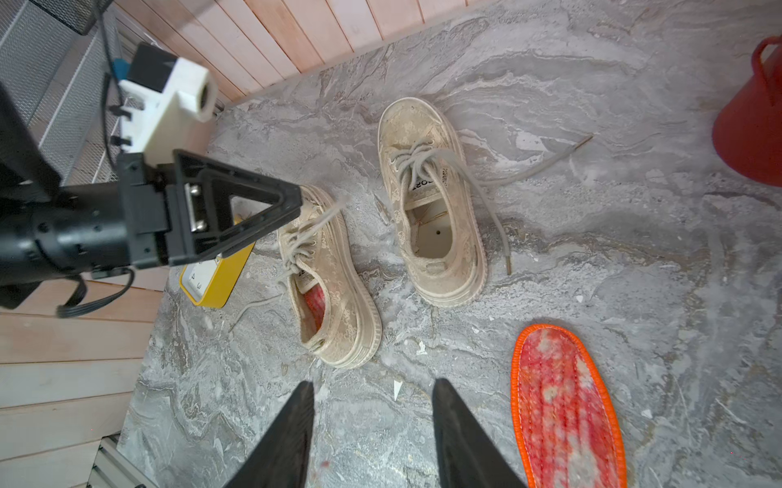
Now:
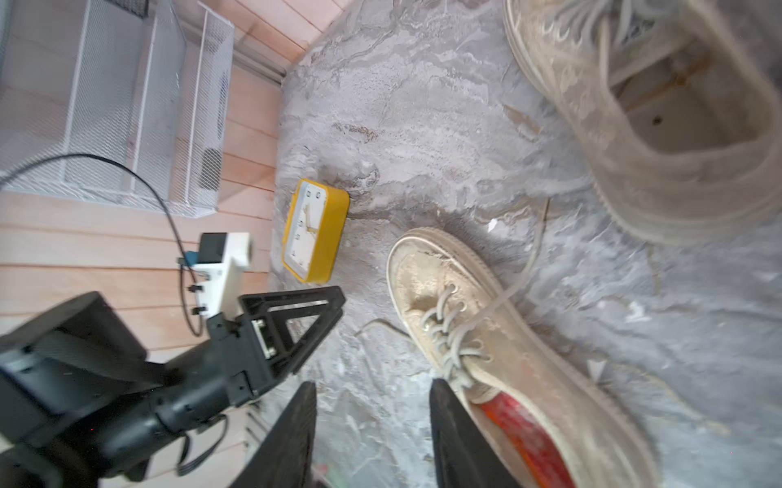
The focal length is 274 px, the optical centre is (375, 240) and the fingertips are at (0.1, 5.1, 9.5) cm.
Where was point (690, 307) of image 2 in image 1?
[445, 346]
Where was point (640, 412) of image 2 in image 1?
[415, 415]
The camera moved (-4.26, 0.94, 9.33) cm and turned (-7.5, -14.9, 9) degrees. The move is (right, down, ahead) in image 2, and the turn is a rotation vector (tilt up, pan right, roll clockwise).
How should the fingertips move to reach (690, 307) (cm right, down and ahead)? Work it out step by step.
Match in image 1: (445, 346)
Lens distortion: small
Without the rotation = (445, 346) rotated by (7.5, 14.9, -9) degrees = (538, 297)
Shift in x = 538 - 690 = -152 px
Pixels from centre = 538 - 375 = 163 px
Depth = (focal length · move right - pixels from centre · move ahead) / shift = (274 · (-4.26) - 163 · 9.33) / (-152) = (-1167.24 - 1520.79) / (-152) = -2688.03 / (-152) = 17.7 cm
Right of the camera ≈ 20.5 cm
Down from the camera ≈ 4.1 cm
From the fingertips = (right, down, depth) - fingertips = (20.5, 4.1, 17.7) - (0.1, 5.1, 9.5) = (20.4, -1.0, 8.2) cm
Would closing now pinch that exact spot? no
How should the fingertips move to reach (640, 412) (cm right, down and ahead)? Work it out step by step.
Match in image 1: (415, 415)
Lens distortion: small
Without the rotation = (415, 415) rotated by (7.5, 14.9, -9) degrees = (512, 367)
Shift in x = 512 - 640 = -128 px
Pixels from centre = 512 - 375 = 137 px
Depth = (focal length · move right - pixels from centre · move ahead) / shift = (274 · (-4.26) - 137 · 9.33) / (-128) = (-1167.24 - 1278.21) / (-128) = -2445.45 / (-128) = 19.1 cm
Right of the camera ≈ 18.6 cm
Down from the camera ≈ 11.2 cm
From the fingertips = (right, down, depth) - fingertips = (18.6, 11.2, 19.1) - (0.1, 5.1, 9.5) = (18.5, 6.1, 9.6) cm
Would closing now pinch that exact spot? no
